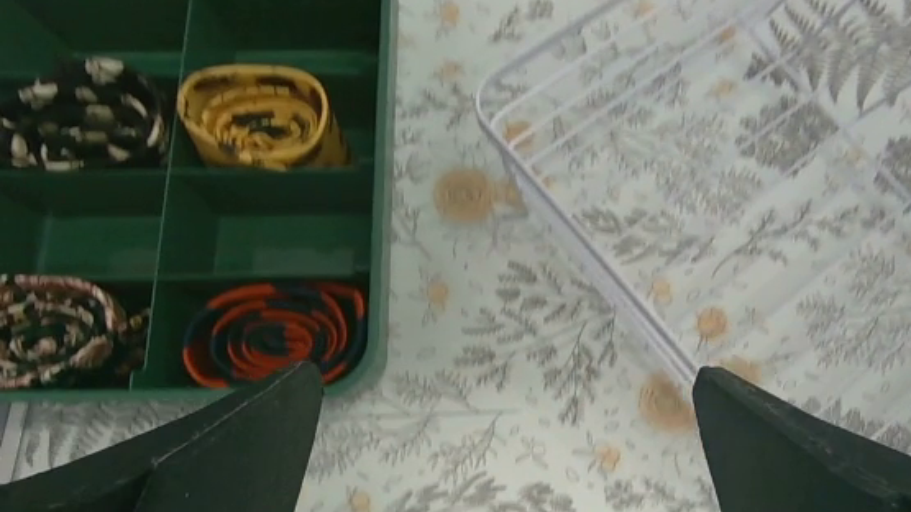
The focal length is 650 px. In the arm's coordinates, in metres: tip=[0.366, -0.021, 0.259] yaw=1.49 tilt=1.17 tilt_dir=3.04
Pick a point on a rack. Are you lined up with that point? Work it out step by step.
Rack: at (782, 146)
Spot straight below the gripper: (489, 449)
Gap right in the picture ~ 0.191 m
Gap up in the picture ~ 0.200 m
Picture right, in the arm's axes = (cos(yaw), sin(yaw)) = (cos(1.49), sin(1.49)) = (0.081, 0.997)
Picture up, in the arm's axes = (-sin(yaw), cos(yaw)) = (-0.997, 0.081)
Move = gap right * picture right + gap up * picture up = 0.191 * (0.081, 0.997) + 0.200 * (-0.997, 0.081) = (-0.184, 0.207) m
Goal = tip + move = (0.366, -0.021) + (-0.184, 0.207) = (0.182, 0.186) m
Distance to move = sqrt((-0.184)**2 + 0.207**2) = 0.277 m
Lined up (within 0.02 m)? 0.277 >= 0.02, so no
